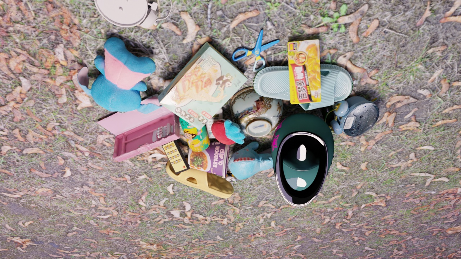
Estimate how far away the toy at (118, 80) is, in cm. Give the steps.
Opposite edges: (78, 72), (154, 72)
Actual span: about 19.0 cm
Span in the image = 154 - 78 = 76 px
Focal length: about 330 px
Depth = focal length * actual span / span in the image = 330 * 19.0 / 76 = 82.5 cm
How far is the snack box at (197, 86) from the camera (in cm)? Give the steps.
Opposite edges: (228, 59), (178, 116)
Actual span: about 19.5 cm
Span in the image = sqrt((228 - 178)^2 + (116 - 59)^2) = 76 px
Depth = focal length * actual span / span in the image = 330 * 19.5 / 76 = 84.7 cm
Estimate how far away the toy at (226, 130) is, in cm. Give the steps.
Opposite edges: (211, 132), (242, 132)
Actual span: about 9.0 cm
Span in the image = 242 - 211 = 31 px
Depth = focal length * actual span / span in the image = 330 * 9.0 / 31 = 95.8 cm
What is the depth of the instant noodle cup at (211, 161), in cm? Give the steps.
Opposite edges: (187, 158), (228, 158)
Actual span: about 13.2 cm
Span in the image = 228 - 187 = 41 px
Depth = focal length * actual span / span in the image = 330 * 13.2 / 41 = 106.2 cm
